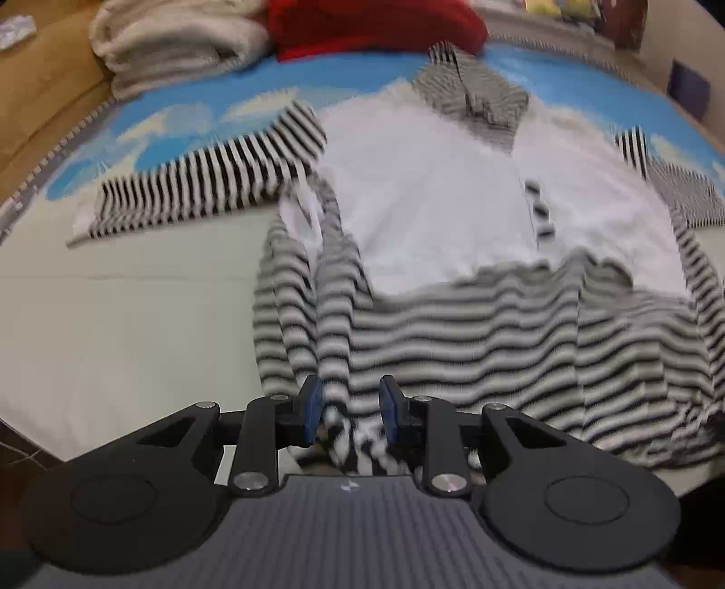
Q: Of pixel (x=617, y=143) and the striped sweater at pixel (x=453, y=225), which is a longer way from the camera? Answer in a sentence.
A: Comparing how far pixel (x=617, y=143) and the striped sweater at pixel (x=453, y=225) are from the camera, the farther is pixel (x=617, y=143).
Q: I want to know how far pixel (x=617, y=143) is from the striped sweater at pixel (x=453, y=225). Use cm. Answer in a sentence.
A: The striped sweater at pixel (x=453, y=225) lies at a distance from pixel (x=617, y=143) of about 48.2 centimetres.
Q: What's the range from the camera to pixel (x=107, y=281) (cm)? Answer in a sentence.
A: The z-distance from the camera to pixel (x=107, y=281) is 30.9 centimetres.
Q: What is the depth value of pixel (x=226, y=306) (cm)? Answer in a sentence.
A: Pixel (x=226, y=306) has a depth from the camera of 28.0 centimetres.
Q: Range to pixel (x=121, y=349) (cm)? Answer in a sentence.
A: The z-distance from the camera to pixel (x=121, y=349) is 25.7 centimetres.
